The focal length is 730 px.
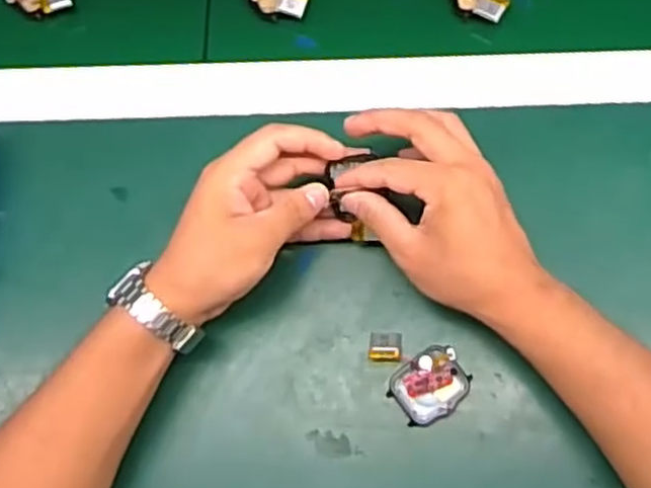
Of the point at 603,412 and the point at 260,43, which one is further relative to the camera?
the point at 260,43

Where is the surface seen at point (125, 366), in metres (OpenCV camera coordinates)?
(-0.112, 0.069, 0.432)

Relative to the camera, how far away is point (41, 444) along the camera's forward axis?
0.420 meters

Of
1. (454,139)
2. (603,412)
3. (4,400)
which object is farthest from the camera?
(4,400)

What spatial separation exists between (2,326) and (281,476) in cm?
21.2

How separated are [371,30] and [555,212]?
0.190 metres

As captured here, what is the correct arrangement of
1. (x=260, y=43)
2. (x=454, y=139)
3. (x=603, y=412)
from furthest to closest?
(x=260, y=43), (x=454, y=139), (x=603, y=412)

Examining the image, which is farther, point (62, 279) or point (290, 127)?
point (62, 279)

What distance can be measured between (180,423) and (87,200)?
0.174 meters

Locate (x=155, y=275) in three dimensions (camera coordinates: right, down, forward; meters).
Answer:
(-0.097, 0.018, 0.438)

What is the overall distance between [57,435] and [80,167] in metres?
0.195

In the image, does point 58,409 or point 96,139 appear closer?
point 58,409

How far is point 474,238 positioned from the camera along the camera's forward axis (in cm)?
39.8

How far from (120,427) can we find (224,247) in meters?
0.121

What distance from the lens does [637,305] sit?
17.62 inches

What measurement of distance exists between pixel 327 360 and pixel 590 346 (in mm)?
165

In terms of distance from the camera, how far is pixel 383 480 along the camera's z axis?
444 millimetres

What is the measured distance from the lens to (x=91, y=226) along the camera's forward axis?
531 millimetres

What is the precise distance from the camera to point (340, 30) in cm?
53.5

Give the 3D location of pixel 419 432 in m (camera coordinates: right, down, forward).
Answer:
(0.058, 0.116, 0.447)

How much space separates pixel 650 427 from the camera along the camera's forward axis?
1.220 ft

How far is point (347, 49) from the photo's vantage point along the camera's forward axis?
0.532 meters

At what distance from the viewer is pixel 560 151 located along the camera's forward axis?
0.494 m
